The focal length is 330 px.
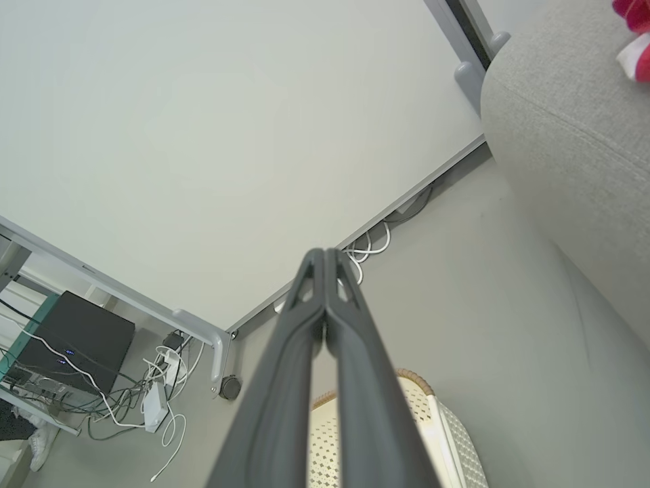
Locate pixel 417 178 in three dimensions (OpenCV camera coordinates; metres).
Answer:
(0.218, -0.155, 0.778)

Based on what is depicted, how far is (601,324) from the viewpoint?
442 millimetres

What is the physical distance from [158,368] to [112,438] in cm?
38.0

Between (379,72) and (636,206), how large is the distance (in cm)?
53.9

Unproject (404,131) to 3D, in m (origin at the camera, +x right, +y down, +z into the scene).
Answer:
(0.170, -0.243, 0.705)

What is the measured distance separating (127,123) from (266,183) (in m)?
0.296

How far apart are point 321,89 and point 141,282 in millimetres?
690

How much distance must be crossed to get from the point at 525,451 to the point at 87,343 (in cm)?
207.6

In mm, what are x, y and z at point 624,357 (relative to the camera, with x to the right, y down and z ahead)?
(383, 145, 403)

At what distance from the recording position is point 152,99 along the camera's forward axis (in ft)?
2.048

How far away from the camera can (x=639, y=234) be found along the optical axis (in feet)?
0.658

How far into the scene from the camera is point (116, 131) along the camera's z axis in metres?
0.653

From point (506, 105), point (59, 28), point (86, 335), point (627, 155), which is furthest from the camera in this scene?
point (86, 335)

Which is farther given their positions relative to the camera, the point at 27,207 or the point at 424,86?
the point at 27,207

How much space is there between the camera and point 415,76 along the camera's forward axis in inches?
25.25

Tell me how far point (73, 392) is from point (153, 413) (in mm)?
760

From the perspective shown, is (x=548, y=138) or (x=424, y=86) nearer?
(x=548, y=138)

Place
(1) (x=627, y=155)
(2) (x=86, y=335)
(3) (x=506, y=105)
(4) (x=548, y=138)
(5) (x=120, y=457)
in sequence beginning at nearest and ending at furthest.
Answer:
(1) (x=627, y=155) → (4) (x=548, y=138) → (3) (x=506, y=105) → (5) (x=120, y=457) → (2) (x=86, y=335)

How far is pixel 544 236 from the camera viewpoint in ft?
1.886

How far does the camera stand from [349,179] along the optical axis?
2.506ft

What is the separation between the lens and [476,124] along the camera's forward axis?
2.324 feet

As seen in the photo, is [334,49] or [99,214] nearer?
[334,49]

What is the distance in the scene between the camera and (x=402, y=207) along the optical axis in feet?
2.825
